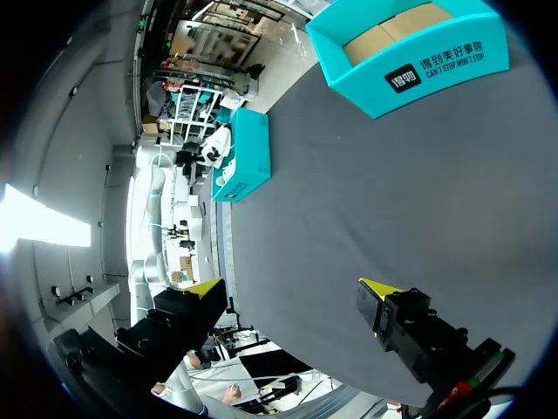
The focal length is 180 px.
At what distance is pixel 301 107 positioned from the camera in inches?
20.34

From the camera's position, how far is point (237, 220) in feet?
3.055

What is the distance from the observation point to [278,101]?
636 mm

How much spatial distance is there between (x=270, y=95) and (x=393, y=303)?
2991 mm

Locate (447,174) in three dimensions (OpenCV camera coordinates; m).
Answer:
(0.249, -0.065, 0.211)

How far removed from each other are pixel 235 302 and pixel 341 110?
1.112 m

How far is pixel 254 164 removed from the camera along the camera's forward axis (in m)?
0.618

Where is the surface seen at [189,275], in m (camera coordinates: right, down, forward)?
(-2.576, 1.511, 3.873)

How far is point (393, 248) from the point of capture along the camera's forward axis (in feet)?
0.963

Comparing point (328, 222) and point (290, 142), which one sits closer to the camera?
point (328, 222)

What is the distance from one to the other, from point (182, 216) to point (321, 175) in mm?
4278

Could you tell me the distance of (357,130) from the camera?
0.357m

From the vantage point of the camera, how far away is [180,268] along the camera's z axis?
379.4cm

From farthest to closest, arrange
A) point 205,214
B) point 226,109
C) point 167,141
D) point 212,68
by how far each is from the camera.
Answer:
point 167,141
point 226,109
point 212,68
point 205,214

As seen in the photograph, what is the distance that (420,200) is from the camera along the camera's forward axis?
0.254m

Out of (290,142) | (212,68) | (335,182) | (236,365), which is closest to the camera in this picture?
(335,182)

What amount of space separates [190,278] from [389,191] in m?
4.776

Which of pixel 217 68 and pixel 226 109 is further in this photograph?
pixel 226 109

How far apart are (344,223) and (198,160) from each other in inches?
29.01

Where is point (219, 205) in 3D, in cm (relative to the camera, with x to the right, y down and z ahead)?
(-58.8, -7.4, 138.2)

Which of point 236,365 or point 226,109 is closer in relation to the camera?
point 236,365

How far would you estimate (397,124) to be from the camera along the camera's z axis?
0.279 metres

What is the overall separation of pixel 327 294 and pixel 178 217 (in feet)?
14.212
